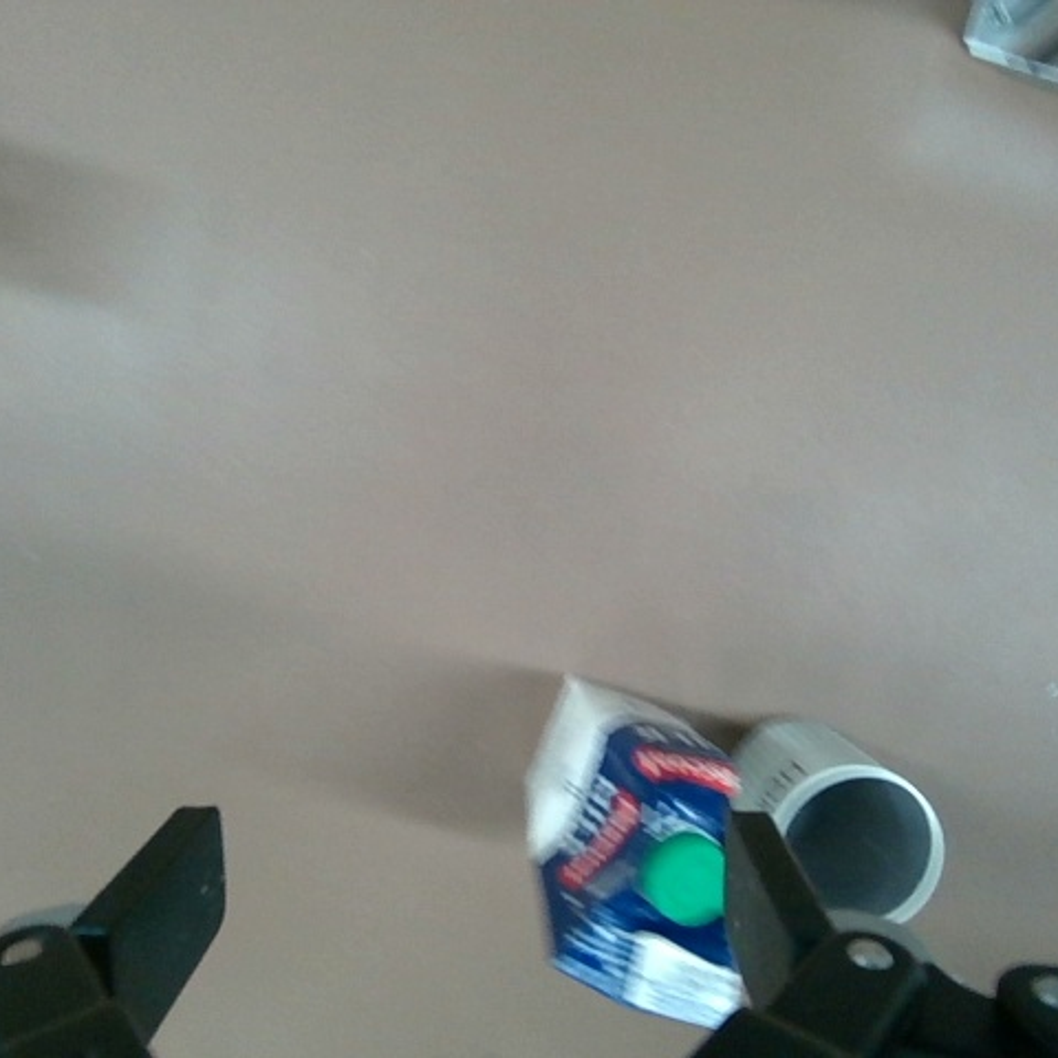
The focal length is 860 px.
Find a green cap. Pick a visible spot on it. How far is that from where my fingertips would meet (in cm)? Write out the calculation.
Where the fingertips would meet: at (473, 861), depth: about 16.4 cm
Green cap: at (684, 871), depth: about 30.8 cm
Forward = object depth - fingertip depth = 30.8 - 16.4 = 14.4 cm
Right of the fingertips: about 6.7 cm
Down from the fingertips: about 5.8 cm
Total distance = sqrt(forward^2 + right^2 + down^2) = sqrt(14.4^2 + 6.7^2 + 5.8^2) = 16.9 cm
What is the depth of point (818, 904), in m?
0.119
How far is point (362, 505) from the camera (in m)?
0.488
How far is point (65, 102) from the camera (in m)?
0.472
